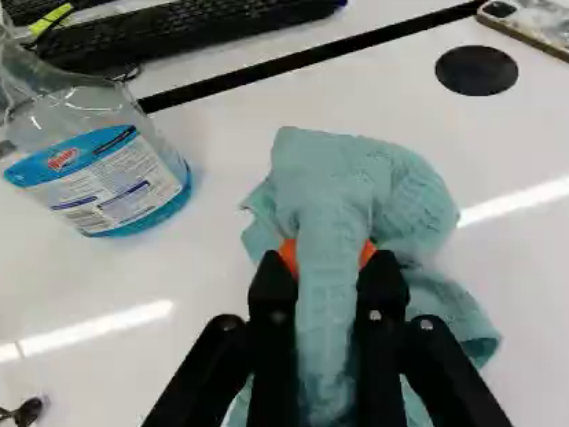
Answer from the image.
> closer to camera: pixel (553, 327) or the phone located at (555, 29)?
pixel (553, 327)
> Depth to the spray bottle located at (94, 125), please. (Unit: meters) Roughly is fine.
0.24
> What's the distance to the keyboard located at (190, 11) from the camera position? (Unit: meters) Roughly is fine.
0.46
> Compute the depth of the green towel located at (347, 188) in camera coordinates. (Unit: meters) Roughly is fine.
0.14
